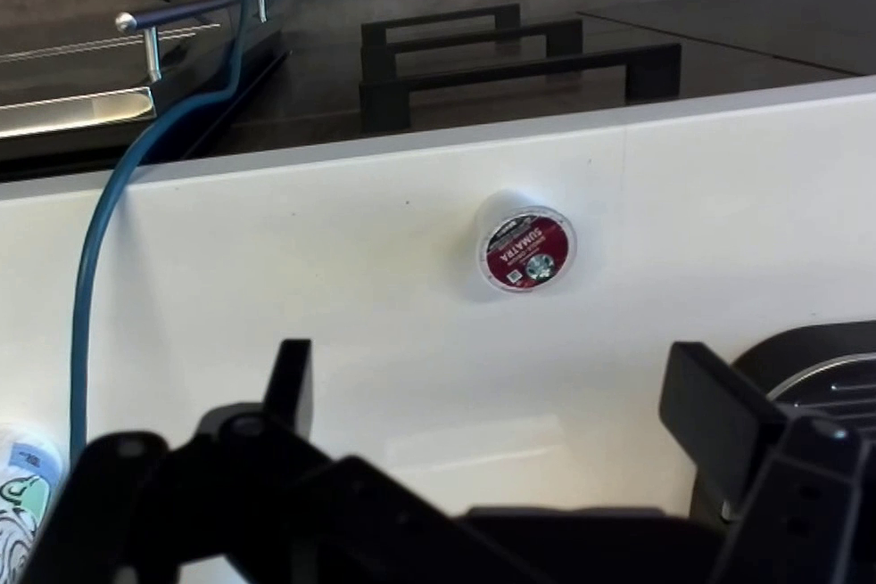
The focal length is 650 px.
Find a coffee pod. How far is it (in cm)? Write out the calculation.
Position in the image: (527, 249)
Edges: (478, 242), (574, 239)
Span in the image = sqrt((574 - 478)^2 + (242 - 239)^2) = 96 px
Physical span: about 4.7 cm
Distance from the camera = focal length * physical span / span in the image = 650 * 4.7 / 96 = 31.8 cm
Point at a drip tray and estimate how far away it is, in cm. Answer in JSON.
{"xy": [868, 375], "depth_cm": 37.6}
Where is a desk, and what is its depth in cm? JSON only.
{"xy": [322, 268], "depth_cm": 38.0}
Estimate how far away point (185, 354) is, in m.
0.41
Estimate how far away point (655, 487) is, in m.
0.46
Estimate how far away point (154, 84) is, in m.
0.40
